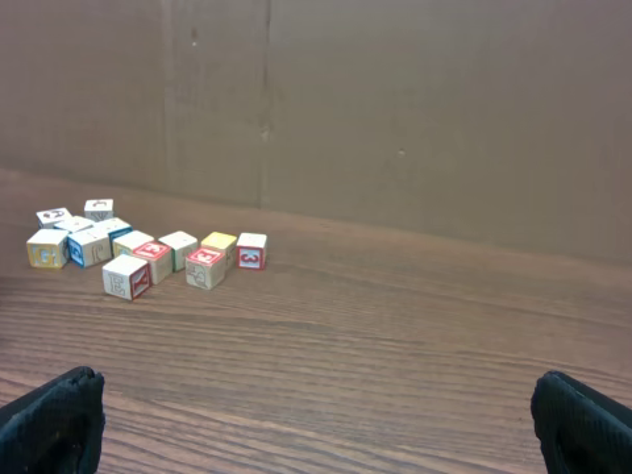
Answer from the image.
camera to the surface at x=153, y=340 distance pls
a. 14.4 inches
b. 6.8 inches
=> a
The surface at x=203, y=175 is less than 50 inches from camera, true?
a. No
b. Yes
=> b
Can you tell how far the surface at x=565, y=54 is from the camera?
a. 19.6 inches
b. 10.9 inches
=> a
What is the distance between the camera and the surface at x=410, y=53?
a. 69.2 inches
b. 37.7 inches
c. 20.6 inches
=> c
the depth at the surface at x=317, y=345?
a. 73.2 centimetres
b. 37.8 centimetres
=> b
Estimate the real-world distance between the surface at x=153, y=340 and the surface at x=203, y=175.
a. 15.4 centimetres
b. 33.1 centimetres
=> b
